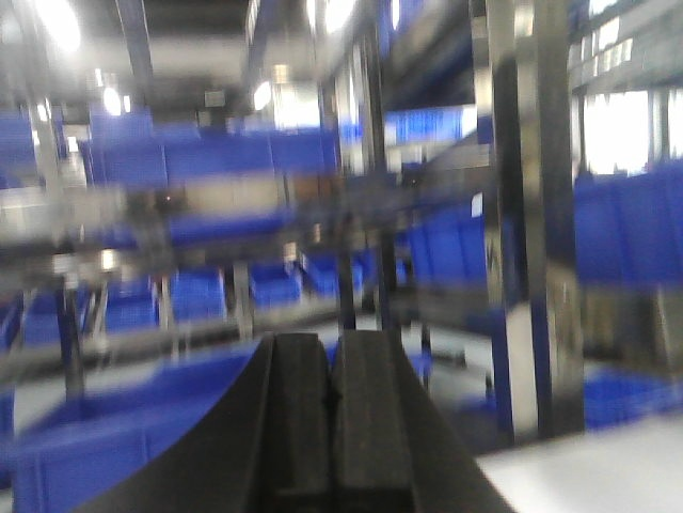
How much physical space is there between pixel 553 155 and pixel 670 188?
142mm

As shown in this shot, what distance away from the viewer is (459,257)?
3.073 ft

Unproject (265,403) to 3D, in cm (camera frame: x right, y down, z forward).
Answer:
(-1.0, 2.8, 8.8)

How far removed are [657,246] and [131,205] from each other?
646mm

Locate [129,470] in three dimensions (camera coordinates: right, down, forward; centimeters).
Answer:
(-20.3, 24.6, 55.1)

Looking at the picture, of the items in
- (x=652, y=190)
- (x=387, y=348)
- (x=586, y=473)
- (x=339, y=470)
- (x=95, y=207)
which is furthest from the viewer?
(x=652, y=190)

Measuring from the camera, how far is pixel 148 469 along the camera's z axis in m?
0.075

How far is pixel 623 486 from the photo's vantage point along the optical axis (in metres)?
0.564

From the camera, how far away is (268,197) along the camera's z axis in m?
0.585

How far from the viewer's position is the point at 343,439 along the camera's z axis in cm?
7.9

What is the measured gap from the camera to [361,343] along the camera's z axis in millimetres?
105

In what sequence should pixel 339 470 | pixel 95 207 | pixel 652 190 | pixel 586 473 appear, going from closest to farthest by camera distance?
1. pixel 339 470
2. pixel 95 207
3. pixel 586 473
4. pixel 652 190

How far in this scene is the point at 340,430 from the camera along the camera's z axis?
81mm

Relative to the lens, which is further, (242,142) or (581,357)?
(242,142)

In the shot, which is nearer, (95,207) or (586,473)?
(95,207)

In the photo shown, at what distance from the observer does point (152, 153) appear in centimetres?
93.3

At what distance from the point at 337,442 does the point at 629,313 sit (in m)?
0.678

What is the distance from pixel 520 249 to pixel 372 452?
0.653 m

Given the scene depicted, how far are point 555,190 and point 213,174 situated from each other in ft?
1.872

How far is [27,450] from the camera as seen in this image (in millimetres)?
526

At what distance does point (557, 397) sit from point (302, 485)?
2.459 ft

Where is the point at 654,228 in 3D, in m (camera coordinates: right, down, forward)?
(0.422, -0.005, 0.685)

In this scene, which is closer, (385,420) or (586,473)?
(385,420)
